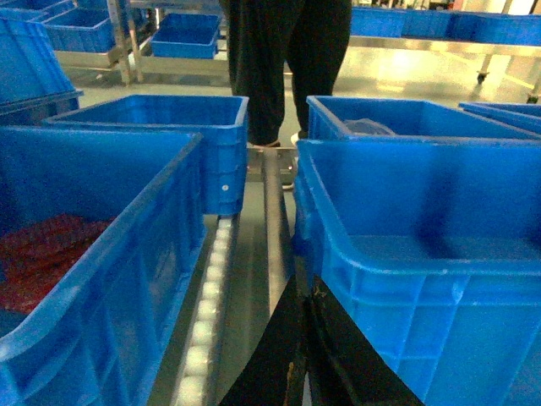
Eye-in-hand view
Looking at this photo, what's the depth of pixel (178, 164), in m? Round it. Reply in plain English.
The range from the camera to pixel (178, 164) is 0.38m.
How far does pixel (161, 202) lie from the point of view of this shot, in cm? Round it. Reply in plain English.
From where the picture was taken, pixel (161, 202) is about 32cm away.
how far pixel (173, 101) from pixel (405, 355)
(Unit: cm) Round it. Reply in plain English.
As the crow flies, pixel (173, 101) to pixel (405, 355) is 85cm.
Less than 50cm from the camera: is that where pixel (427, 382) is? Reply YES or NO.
YES
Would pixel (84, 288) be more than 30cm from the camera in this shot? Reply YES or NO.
NO
